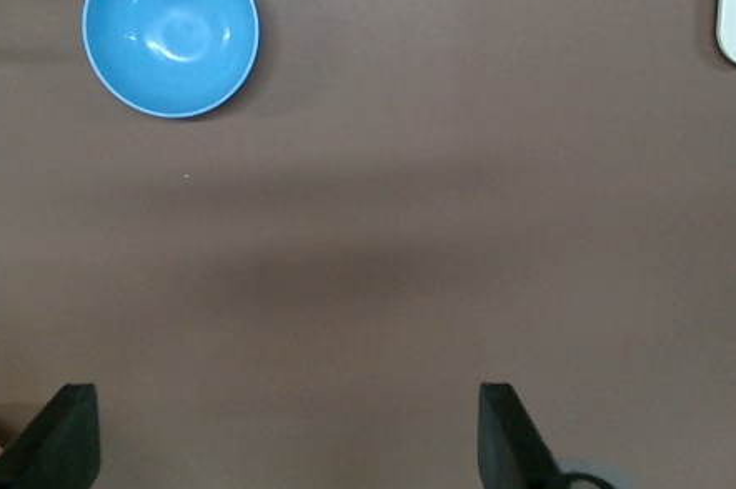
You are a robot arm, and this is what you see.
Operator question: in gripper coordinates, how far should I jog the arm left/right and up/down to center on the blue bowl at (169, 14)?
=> 12 centimeters to the left, 14 centimeters up
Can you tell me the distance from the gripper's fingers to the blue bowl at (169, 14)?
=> 43 centimeters
